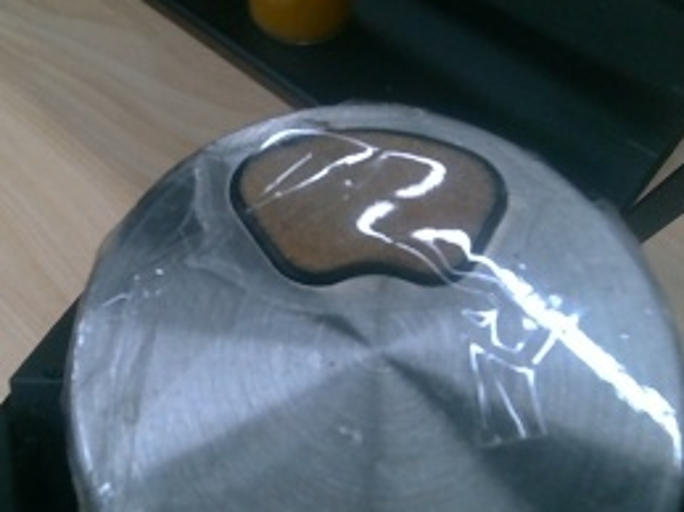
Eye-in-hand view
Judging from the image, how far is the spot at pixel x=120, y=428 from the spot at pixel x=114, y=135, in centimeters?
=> 25 cm
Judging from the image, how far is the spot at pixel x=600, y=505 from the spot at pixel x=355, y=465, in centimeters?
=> 3 cm
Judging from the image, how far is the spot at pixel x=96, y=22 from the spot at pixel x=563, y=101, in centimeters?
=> 25 cm
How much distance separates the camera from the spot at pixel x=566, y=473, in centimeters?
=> 7 cm
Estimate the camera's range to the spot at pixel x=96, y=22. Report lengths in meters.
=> 0.31 m
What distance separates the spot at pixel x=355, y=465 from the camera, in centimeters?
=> 6 cm
